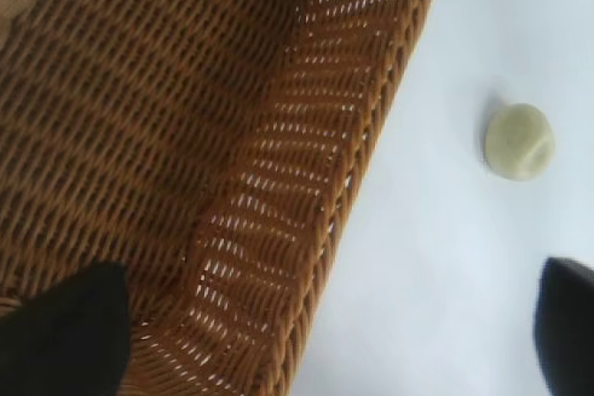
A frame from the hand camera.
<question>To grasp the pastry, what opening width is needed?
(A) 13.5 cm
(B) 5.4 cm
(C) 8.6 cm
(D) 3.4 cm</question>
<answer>(B) 5.4 cm</answer>
